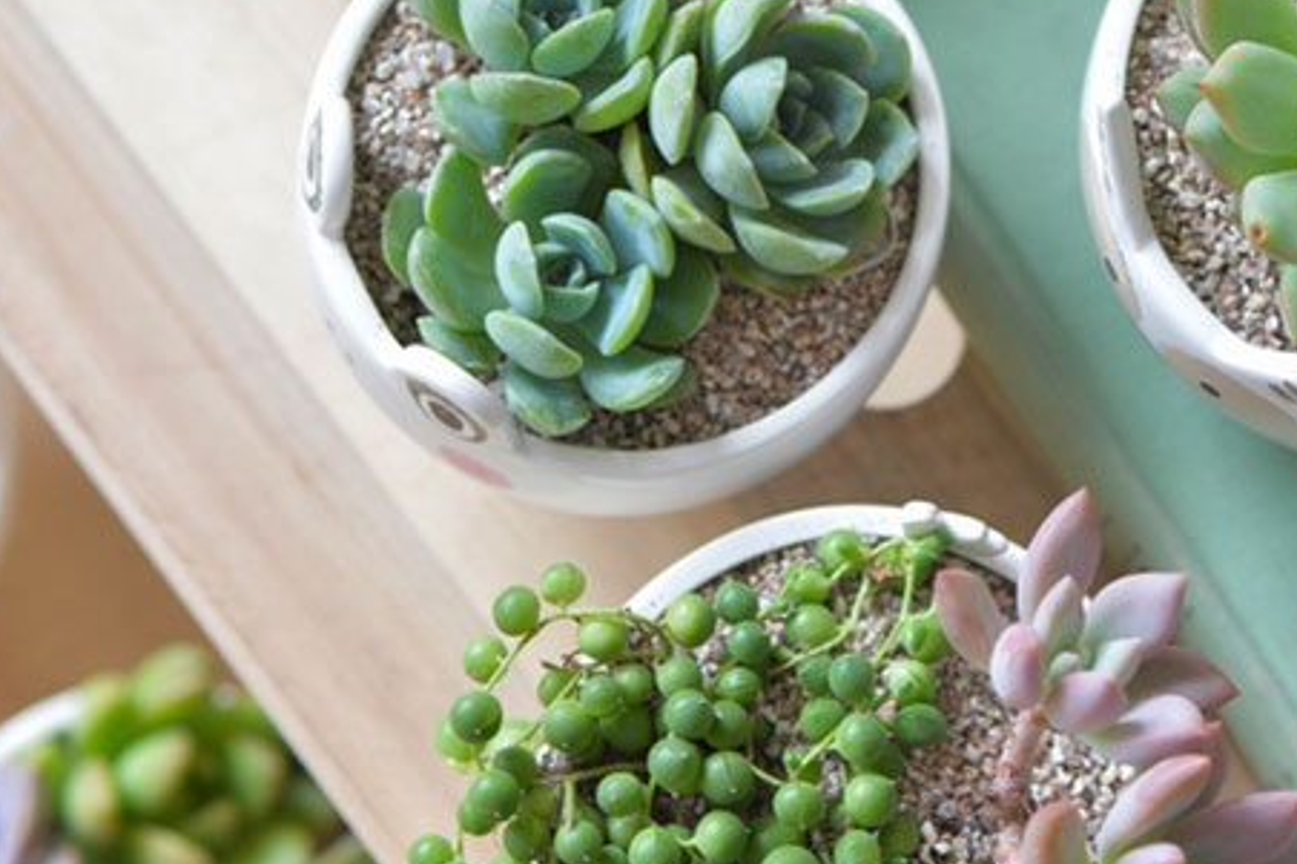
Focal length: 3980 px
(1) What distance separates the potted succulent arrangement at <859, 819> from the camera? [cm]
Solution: The camera is 54.3 centimetres from the potted succulent arrangement at <859, 819>.
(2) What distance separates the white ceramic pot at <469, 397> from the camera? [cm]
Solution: The camera is 57.2 centimetres from the white ceramic pot at <469, 397>.
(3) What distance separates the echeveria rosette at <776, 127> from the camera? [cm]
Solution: The camera is 56.8 centimetres from the echeveria rosette at <776, 127>.
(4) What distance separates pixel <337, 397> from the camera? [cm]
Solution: The camera is 64.9 centimetres from pixel <337, 397>.
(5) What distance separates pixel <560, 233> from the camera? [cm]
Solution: The camera is 56.6 centimetres from pixel <560, 233>.
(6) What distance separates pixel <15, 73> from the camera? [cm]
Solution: The camera is 65.6 centimetres from pixel <15, 73>.
